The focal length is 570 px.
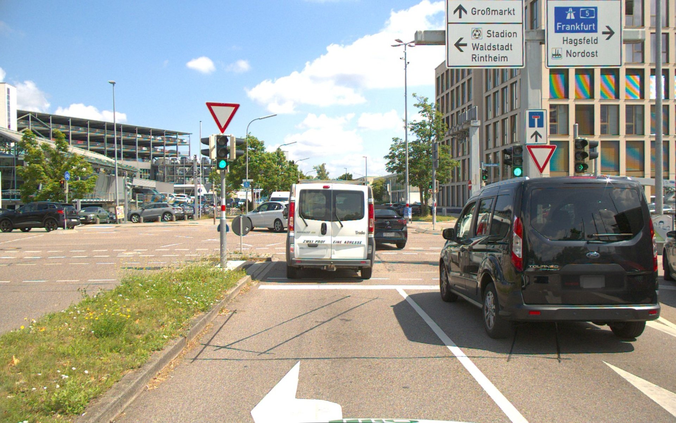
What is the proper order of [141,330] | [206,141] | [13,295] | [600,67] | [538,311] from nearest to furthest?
[538,311]
[141,330]
[13,295]
[206,141]
[600,67]

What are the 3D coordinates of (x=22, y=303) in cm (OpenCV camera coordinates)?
(-502, 142, 890)

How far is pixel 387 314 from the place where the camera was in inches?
317

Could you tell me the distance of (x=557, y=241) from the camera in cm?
592

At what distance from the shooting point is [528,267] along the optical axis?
5.92m

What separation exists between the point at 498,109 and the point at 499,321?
65.2 m

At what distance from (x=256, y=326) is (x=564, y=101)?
5660 centimetres

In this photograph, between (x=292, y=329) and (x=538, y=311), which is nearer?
(x=538, y=311)

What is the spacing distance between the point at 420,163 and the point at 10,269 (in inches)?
1806

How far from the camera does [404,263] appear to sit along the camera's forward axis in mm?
15525

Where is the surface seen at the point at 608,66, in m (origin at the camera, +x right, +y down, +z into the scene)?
(7.06, -3.59, 15.12)

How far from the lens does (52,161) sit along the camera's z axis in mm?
42375

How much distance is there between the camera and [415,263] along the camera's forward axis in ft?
51.1

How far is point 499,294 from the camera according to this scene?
22.2 feet

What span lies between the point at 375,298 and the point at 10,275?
28.9 ft

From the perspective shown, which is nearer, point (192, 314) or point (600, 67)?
point (192, 314)

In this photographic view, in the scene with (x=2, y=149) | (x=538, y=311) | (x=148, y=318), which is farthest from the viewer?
(x=2, y=149)

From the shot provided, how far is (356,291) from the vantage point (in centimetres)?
1034

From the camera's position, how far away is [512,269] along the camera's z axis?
20.0 ft

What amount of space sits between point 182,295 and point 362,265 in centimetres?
392

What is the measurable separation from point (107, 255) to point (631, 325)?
1588 cm

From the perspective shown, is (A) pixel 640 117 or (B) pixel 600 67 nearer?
(B) pixel 600 67

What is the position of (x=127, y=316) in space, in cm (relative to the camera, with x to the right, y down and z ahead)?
(-235, 113, 621)
